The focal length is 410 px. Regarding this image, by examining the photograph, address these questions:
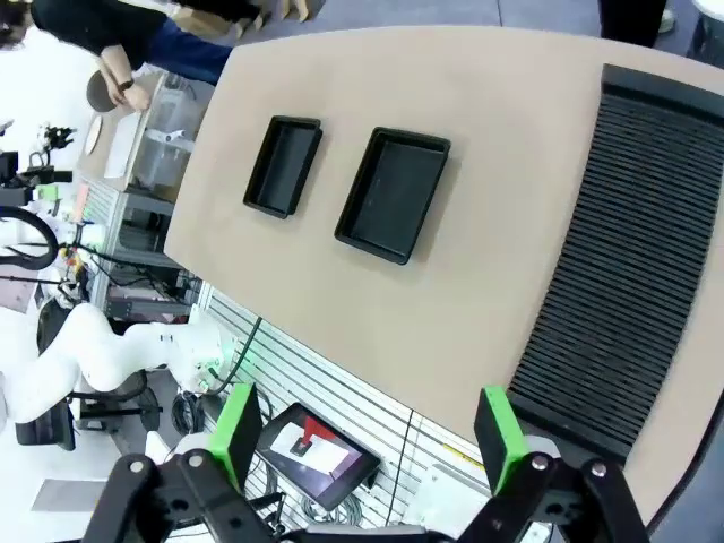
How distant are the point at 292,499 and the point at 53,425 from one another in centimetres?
256.8

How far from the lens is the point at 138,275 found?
2.18 meters

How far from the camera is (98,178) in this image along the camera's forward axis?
6.053 ft

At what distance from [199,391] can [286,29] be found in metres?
2.22

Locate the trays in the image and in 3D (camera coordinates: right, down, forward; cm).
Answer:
[284,166], at (-15.1, -22.6, 75.9)

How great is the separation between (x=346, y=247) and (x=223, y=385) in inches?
21.52

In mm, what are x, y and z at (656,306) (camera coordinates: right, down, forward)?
(336, 26, 374)

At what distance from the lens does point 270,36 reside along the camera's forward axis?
2.25 m

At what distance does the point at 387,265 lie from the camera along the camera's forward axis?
61.0cm

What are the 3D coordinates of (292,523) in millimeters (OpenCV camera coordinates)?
(-166, 574, 839)

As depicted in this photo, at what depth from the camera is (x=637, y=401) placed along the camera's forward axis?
37.3 cm

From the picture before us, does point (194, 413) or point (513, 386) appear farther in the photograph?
point (194, 413)

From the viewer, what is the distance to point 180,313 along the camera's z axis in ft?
7.08

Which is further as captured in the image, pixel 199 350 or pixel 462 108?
pixel 199 350

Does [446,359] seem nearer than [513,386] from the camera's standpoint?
No

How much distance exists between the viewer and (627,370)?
1.263 ft

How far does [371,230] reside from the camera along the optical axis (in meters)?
0.63

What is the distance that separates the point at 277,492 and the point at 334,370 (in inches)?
12.48
